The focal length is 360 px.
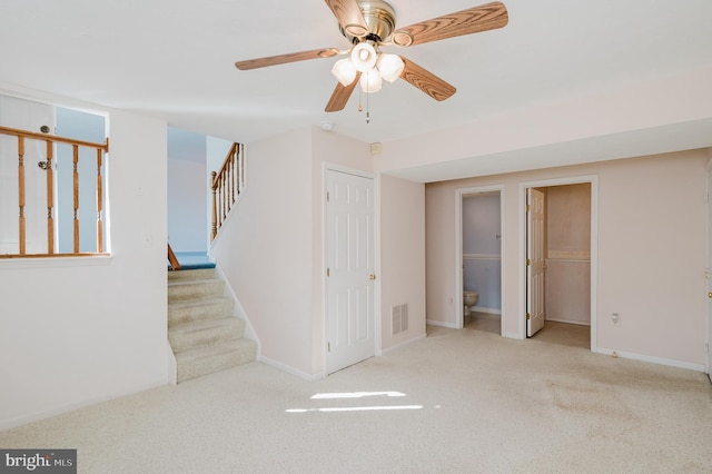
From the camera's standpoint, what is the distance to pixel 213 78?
2.39 meters

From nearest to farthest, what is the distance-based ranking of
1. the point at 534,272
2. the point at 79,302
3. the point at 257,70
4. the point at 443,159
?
the point at 257,70 → the point at 79,302 → the point at 443,159 → the point at 534,272

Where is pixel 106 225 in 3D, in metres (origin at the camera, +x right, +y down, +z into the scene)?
(-2.03, -0.10, 2.97)

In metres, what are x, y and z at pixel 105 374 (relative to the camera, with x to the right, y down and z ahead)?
(-1.99, 1.09, 2.88)

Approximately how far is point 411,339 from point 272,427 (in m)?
2.38

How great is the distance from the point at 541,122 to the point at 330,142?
6.05 ft

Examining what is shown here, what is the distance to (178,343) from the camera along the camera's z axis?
3434 millimetres

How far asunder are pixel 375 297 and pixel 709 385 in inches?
119

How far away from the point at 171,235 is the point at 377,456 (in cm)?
583

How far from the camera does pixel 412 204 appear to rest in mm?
4598

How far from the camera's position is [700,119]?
2.35 metres

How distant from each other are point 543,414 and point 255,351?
2.70 metres

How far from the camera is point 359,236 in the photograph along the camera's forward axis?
389cm

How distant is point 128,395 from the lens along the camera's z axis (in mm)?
2984

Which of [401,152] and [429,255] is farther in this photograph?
[429,255]

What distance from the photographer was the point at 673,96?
2410mm

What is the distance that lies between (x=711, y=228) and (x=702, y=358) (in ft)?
4.13

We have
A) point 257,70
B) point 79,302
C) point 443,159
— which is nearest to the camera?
point 257,70

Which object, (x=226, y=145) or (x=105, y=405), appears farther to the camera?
(x=226, y=145)

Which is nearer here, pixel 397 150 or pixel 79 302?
pixel 79 302

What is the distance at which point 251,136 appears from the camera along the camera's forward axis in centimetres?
372

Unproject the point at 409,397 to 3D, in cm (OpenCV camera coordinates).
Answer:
(43, 129, 293)

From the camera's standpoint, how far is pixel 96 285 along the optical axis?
112 inches
